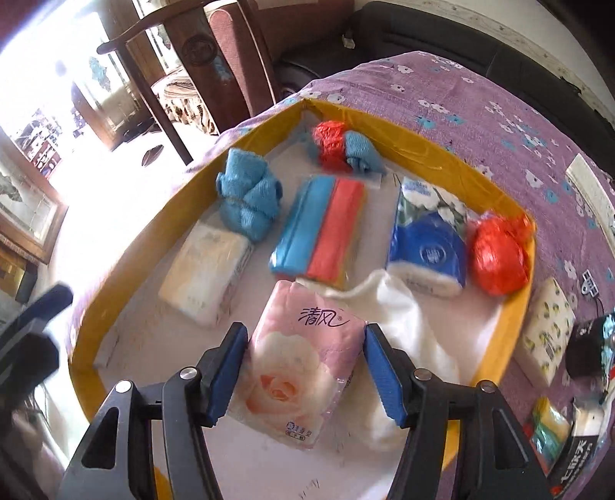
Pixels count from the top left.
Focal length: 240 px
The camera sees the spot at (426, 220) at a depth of 5.3 in.
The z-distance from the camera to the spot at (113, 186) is 57.5 in.
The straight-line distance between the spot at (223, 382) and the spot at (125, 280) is 5.0 in.
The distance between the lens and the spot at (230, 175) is 5.7 in.
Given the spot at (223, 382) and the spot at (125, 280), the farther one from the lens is the spot at (125, 280).
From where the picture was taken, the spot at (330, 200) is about 6.2 in away.
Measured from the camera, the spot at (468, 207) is 5.9 in away.
